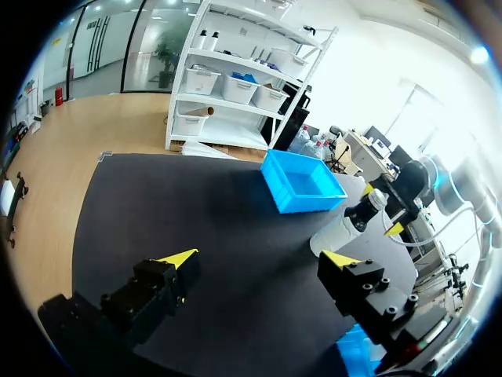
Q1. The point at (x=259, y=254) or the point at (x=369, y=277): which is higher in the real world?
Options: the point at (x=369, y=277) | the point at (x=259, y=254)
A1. the point at (x=369, y=277)

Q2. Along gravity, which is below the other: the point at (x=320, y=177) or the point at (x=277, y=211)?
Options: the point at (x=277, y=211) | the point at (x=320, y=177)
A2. the point at (x=277, y=211)

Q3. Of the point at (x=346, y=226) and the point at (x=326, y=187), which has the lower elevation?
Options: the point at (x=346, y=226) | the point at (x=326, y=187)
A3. the point at (x=326, y=187)

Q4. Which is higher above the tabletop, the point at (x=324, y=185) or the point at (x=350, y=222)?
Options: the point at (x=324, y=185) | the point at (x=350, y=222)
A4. the point at (x=350, y=222)

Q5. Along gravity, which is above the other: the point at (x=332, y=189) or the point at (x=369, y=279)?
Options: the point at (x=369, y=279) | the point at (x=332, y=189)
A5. the point at (x=369, y=279)

